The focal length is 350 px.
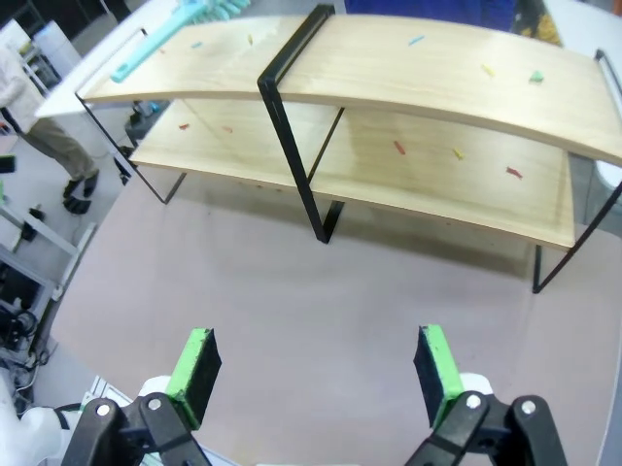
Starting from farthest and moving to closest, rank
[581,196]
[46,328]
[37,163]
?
[37,163] > [46,328] > [581,196]

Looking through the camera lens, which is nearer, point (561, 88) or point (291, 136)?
point (561, 88)

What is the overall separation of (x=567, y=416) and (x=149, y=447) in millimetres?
602

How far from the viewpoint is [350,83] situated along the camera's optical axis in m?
0.339

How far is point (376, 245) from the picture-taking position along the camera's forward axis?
0.625 metres

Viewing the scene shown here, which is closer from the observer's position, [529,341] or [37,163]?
[529,341]

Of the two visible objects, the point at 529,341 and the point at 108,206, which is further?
the point at 108,206

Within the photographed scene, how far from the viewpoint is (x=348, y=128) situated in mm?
560

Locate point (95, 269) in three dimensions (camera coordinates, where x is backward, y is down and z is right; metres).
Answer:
(-0.743, 0.070, -0.525)

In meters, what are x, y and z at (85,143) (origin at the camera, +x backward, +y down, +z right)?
(-2.623, -0.884, -2.042)

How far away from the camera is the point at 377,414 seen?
0.489 meters

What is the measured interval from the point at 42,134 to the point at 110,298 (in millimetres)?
1748

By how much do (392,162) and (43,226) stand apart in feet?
7.084

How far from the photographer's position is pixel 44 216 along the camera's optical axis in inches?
90.46

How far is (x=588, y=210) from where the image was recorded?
1324 mm

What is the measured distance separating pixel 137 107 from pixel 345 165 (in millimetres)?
1809

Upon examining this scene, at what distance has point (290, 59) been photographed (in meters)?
0.364

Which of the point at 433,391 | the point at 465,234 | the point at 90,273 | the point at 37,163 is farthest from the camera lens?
the point at 37,163

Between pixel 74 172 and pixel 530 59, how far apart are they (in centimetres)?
268.4

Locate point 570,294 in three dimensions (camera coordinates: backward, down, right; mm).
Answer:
(-495, 96, 461)

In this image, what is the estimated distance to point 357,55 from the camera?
0.364m

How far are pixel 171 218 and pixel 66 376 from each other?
160.1cm

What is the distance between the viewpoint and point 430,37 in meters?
0.362
